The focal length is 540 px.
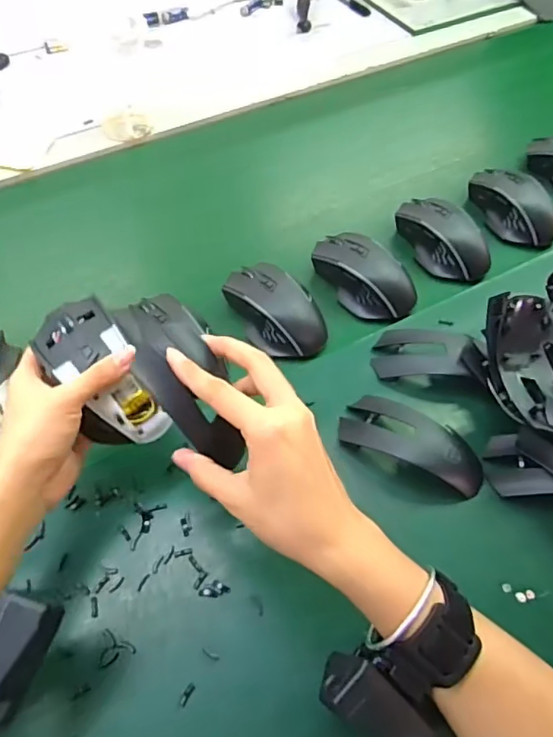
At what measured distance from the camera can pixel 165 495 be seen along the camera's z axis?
0.427m

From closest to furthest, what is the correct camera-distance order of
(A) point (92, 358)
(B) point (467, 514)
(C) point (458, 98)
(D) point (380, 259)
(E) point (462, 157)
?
(A) point (92, 358)
(B) point (467, 514)
(D) point (380, 259)
(E) point (462, 157)
(C) point (458, 98)

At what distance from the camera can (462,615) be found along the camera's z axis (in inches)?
12.42

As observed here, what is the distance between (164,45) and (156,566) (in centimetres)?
78.5

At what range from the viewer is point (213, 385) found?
1.071ft

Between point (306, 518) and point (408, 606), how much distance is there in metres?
0.079

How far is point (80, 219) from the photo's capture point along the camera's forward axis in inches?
32.97

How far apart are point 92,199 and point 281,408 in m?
0.652

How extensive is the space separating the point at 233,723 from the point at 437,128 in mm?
714

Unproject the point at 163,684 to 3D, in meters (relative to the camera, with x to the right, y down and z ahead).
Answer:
(-0.075, 0.209, 0.358)

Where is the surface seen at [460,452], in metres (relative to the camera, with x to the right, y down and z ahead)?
(0.143, 0.065, 0.421)

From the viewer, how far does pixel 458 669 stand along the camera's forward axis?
300 mm

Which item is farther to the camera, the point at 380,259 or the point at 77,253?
the point at 77,253

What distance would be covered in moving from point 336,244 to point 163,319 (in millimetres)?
194

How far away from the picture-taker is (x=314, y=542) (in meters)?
0.309

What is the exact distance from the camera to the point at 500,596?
0.394 metres

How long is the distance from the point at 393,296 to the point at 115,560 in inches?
13.35

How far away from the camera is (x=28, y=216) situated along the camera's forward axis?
2.628 feet

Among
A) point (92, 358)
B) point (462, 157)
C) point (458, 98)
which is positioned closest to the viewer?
point (92, 358)

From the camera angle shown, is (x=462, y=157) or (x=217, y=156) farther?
(x=217, y=156)

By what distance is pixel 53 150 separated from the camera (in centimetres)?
66.4

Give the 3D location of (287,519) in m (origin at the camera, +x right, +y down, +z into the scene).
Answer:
(0.006, 0.086, 0.308)

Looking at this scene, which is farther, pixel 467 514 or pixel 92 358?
pixel 467 514
